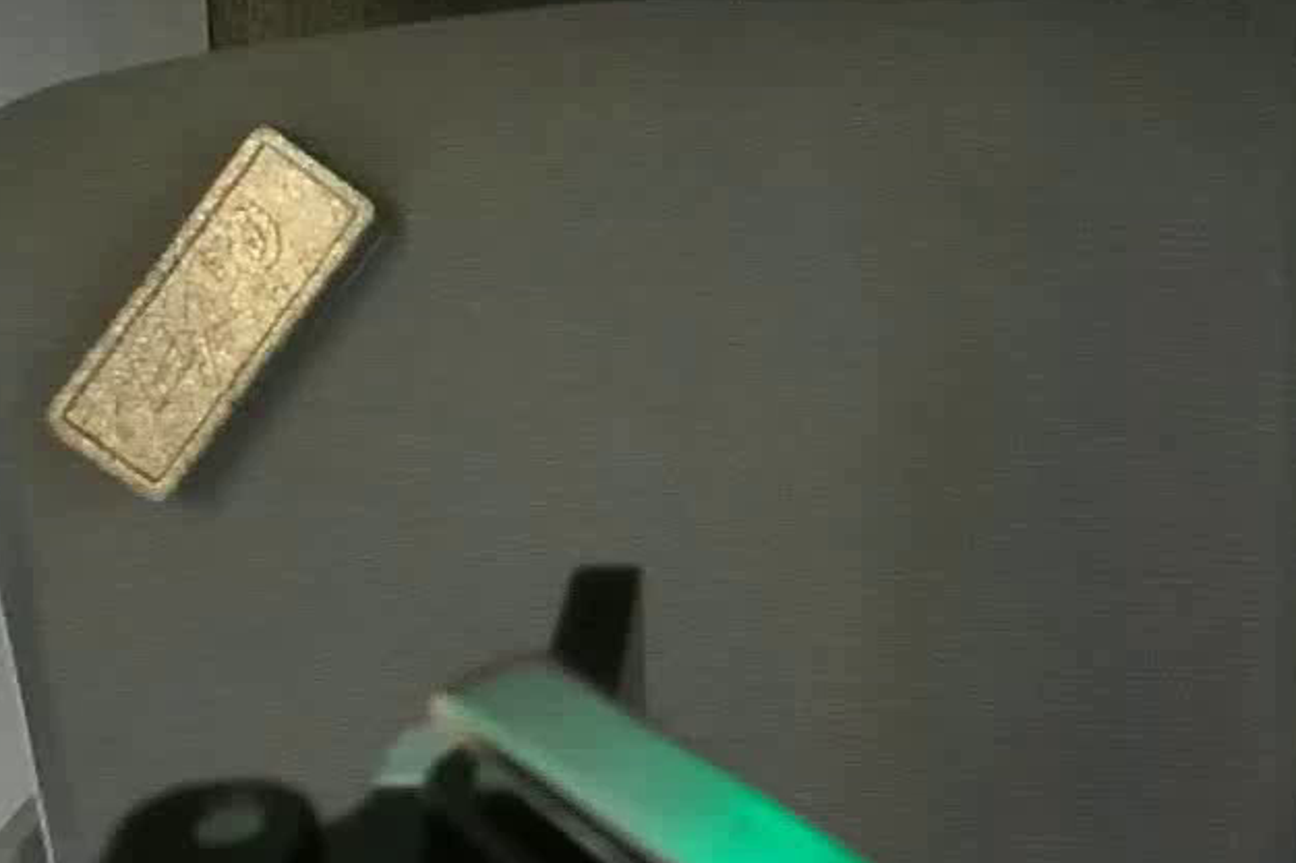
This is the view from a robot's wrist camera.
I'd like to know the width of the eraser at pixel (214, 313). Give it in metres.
About 0.049 metres
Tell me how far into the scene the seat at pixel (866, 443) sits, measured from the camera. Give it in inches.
About 20.9 inches
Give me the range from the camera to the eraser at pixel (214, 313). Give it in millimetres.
About 509 millimetres
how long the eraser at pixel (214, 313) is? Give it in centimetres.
About 12.9 centimetres
